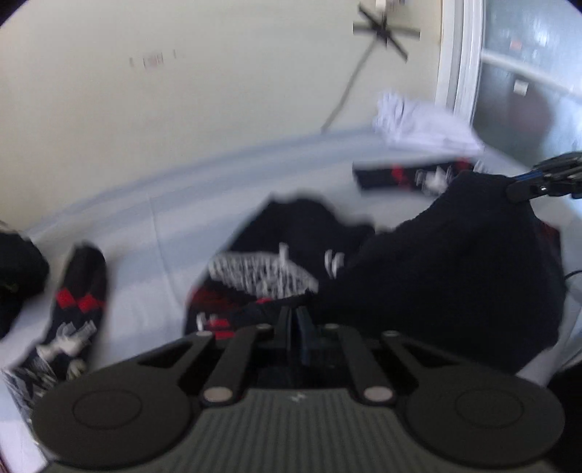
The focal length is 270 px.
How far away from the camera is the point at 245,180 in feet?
1.289

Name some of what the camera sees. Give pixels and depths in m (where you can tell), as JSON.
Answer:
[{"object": "patterned sock", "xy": [73, 298]}, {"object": "bed", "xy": [153, 233], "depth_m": 0.309}, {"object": "white pillow", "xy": [421, 123], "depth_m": 0.507}]

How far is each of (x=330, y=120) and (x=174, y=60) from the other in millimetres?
379

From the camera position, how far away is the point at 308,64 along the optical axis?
477 mm

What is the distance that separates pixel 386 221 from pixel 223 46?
42.7cm

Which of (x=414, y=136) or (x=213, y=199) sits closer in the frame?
(x=213, y=199)

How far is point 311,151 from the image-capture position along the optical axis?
18.23 inches

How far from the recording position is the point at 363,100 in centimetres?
58.9

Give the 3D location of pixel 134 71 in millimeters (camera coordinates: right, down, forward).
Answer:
(-288, -312, 335)

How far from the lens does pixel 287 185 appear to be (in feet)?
1.229

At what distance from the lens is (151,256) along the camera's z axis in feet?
0.912

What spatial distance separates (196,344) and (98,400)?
3.9 cm

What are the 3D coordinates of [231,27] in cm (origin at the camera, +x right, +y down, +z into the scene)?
(-12.2, -40.8, 36.2)

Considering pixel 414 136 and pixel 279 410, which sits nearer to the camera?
pixel 279 410

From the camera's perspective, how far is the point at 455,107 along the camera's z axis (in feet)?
2.131

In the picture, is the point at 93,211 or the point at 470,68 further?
the point at 470,68

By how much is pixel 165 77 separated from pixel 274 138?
0.888ft

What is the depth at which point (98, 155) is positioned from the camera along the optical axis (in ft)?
1.280
